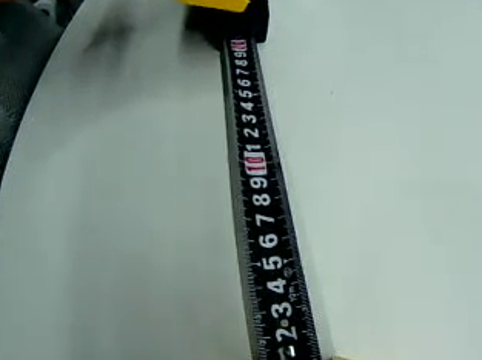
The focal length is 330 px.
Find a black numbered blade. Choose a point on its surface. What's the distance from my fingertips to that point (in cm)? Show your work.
Where the fingertips would meet: at (294, 358), depth ≈ 12.5 cm
Black numbered blade: at (277, 303), depth ≈ 12.4 cm
Forward = object depth - fingertip depth = 12.4 - 12.5 = -0.1 cm
Right of the fingertips ≈ -0.7 cm
Down from the fingertips ≈ -2.5 cm
Total distance = sqrt(forward^2 + right^2 + down^2) = sqrt((-0.1)^2 + (-0.7)^2 + (-2.5)^2) = 2.6 cm
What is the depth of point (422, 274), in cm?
13.8
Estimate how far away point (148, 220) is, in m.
0.15
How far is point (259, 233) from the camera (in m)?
0.14
